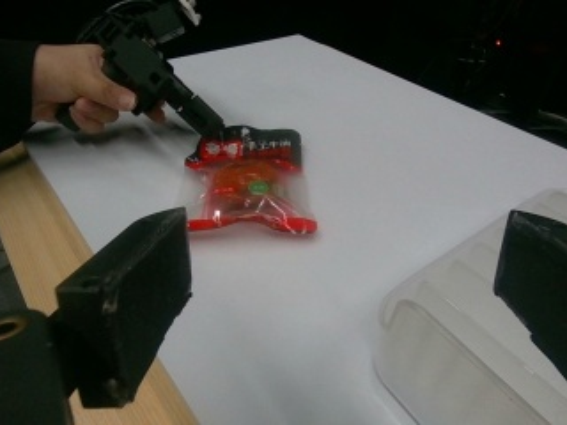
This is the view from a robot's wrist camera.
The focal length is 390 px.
Q: How far does the camera sit from the point at x=174, y=342?
[1] 0.467 metres
[2] 0.886 metres
[3] 0.246 metres
A: 3
Q: Please tell me the depth of the point at x=404, y=52 as seen from the camera.
[1] 0.223 metres
[2] 1.639 metres
[3] 0.434 metres
[4] 0.843 metres
A: 2
Q: Please compute the straight-line distance between the point at x=146, y=394 and the point at x=181, y=98.
[1] 0.421 metres
[2] 0.239 metres
[3] 0.744 metres
A: 2
